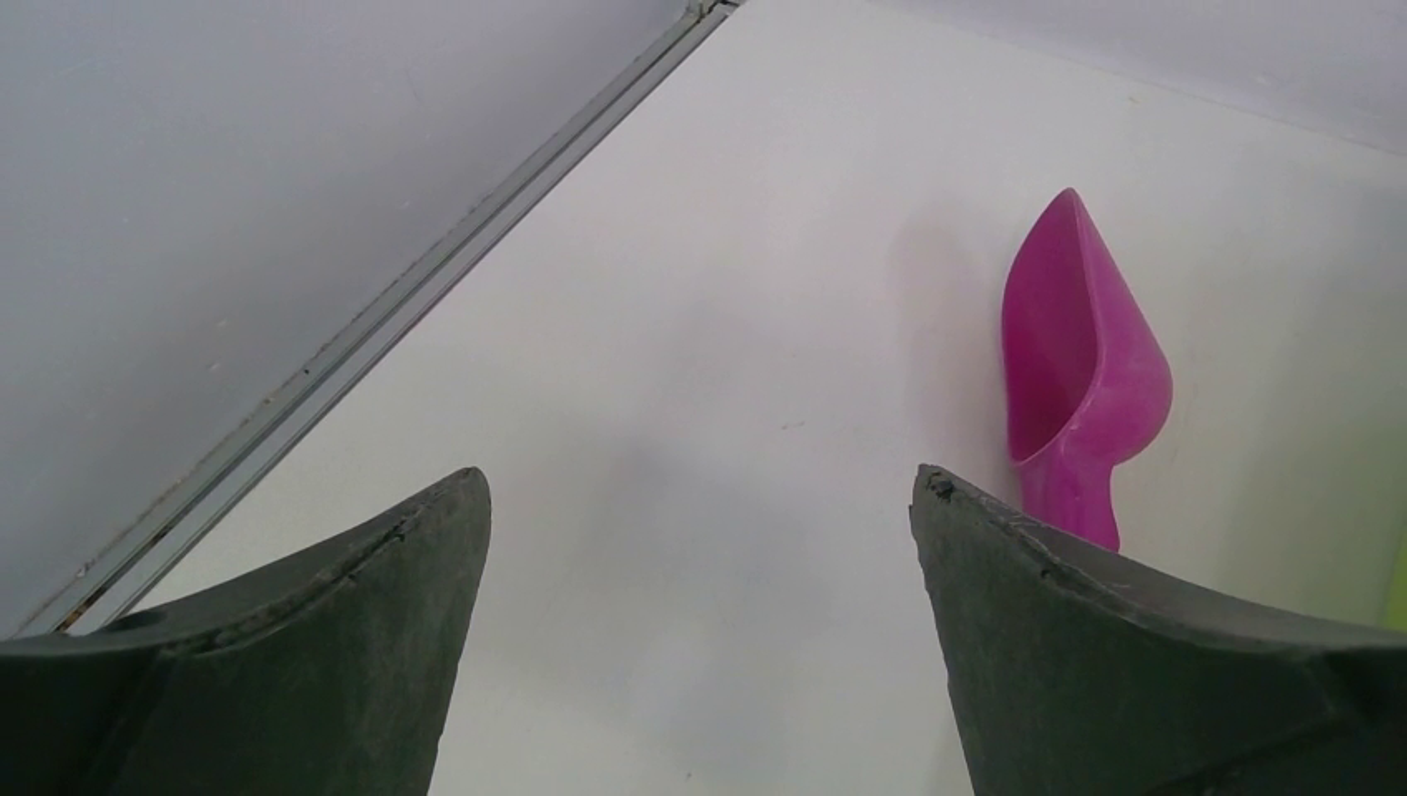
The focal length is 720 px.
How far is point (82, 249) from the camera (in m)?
0.225
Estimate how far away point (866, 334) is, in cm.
30.8
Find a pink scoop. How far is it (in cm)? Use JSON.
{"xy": [1087, 364], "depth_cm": 24.0}
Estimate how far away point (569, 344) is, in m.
0.298
